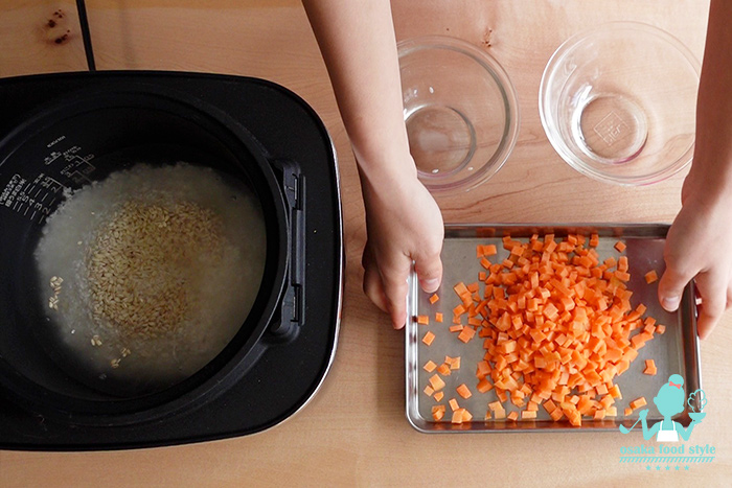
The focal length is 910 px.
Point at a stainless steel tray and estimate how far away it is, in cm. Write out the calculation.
Location: (473, 351)
Opposite edges: (406, 345), (694, 314)
Apparent size = √((694 - 406)² + (345 - 314)²) = 290 px
Real size ≈ 20.3 cm
Distance = focal length × real size / apparent size = 910 × 20.3 / 290 = 63.7 cm
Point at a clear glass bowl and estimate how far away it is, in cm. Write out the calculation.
Location: (622, 103)
Opposite edges: (582, 32), (662, 179)
Apparent size = √((662 - 582)² + (179 - 32)²) = 167 px
Real size ≈ 12.3 cm
Distance = focal length × real size / apparent size = 910 × 12.3 / 167 = 67.0 cm
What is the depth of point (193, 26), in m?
0.69
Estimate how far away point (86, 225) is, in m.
0.58
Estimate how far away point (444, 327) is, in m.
0.64
